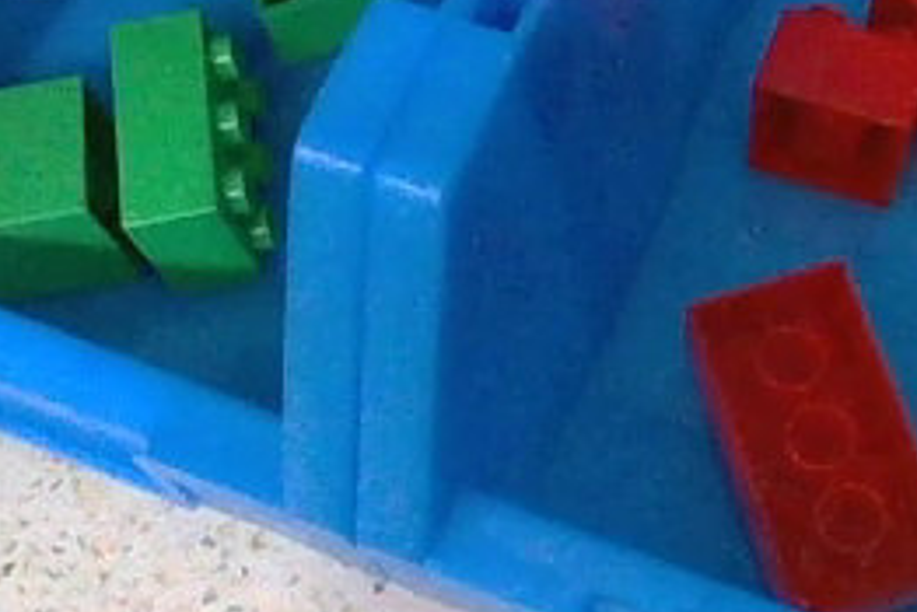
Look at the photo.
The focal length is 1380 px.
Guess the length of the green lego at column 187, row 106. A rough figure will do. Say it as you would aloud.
fifty-six millimetres
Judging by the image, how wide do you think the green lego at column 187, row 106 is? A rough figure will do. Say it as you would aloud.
twenty-seven millimetres
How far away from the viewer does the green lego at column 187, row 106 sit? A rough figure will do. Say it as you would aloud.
two hundred seventy millimetres
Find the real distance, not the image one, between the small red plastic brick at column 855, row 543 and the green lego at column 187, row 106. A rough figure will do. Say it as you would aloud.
one hundred fifty-four millimetres
